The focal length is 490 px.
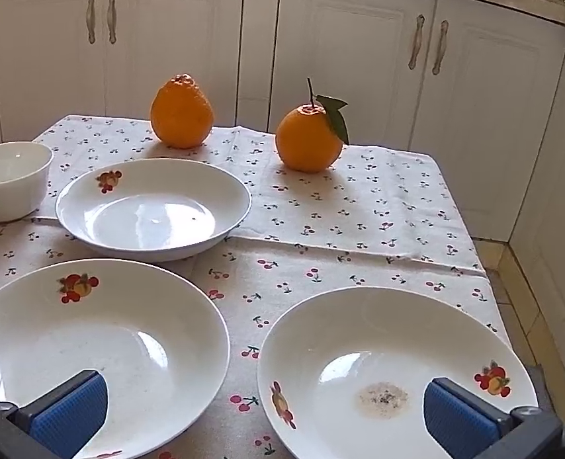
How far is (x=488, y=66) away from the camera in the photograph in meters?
1.146

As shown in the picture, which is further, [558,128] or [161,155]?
[558,128]

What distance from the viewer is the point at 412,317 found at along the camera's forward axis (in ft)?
1.154

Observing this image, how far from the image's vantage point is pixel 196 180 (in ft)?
1.667

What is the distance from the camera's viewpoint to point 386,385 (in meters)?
0.313

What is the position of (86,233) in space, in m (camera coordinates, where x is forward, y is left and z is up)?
(0.425, 0.178, -0.002)

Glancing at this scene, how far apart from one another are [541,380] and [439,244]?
0.811 metres

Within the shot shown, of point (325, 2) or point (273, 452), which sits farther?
point (325, 2)

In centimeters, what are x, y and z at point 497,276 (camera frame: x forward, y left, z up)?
(142.1, -66.5, -13.8)

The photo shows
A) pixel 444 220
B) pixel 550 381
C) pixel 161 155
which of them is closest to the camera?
pixel 444 220

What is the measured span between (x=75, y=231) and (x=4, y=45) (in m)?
1.154

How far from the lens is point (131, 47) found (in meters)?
1.200

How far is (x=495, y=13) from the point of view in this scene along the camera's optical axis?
1069 mm

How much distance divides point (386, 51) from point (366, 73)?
0.079 m

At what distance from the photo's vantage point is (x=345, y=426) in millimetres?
281

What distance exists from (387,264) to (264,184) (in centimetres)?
18.2

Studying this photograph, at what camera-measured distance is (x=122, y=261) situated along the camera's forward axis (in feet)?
1.166

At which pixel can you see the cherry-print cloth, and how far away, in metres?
[245, 360], 0.329 metres
